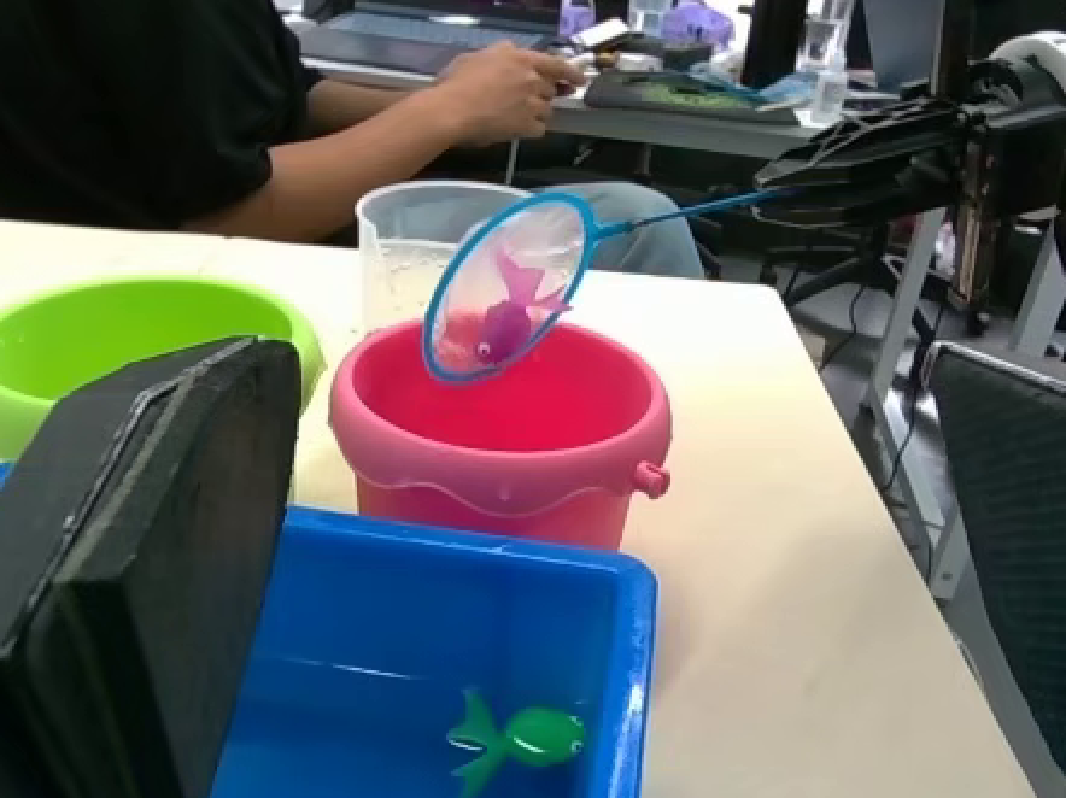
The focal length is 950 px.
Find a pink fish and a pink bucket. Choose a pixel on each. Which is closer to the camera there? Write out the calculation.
Pink fish: pixel (507, 324), depth: about 34.5 cm
Pink bucket: pixel (471, 461), depth: about 28.3 cm
Compare the depths: 28.3 < 34.5
Answer: pink bucket
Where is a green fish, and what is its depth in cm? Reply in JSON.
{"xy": [541, 738], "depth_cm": 26.5}
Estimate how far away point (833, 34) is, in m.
1.371
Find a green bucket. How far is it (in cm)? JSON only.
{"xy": [59, 341], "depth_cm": 35.9}
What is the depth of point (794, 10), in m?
1.345
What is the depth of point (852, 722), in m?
0.323
